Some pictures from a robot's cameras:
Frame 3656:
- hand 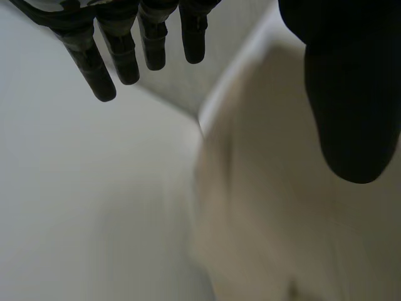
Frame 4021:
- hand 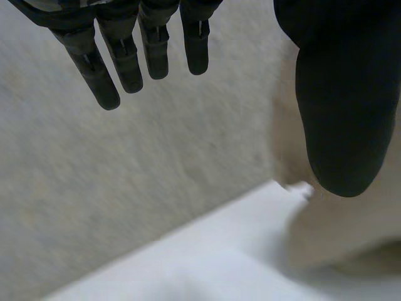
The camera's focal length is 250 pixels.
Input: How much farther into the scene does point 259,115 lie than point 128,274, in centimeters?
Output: 23.8
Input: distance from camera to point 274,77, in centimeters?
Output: 69.1
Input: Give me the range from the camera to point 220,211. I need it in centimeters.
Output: 58.3
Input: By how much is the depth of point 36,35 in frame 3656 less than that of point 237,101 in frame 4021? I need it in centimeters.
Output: 15.0
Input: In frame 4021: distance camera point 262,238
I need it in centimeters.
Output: 37.7
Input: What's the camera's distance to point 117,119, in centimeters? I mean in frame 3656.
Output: 48.7
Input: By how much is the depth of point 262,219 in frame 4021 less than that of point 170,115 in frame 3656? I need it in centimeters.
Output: 15.1
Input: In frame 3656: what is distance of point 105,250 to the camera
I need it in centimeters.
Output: 34.6
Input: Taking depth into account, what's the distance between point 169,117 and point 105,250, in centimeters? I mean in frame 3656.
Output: 33.6
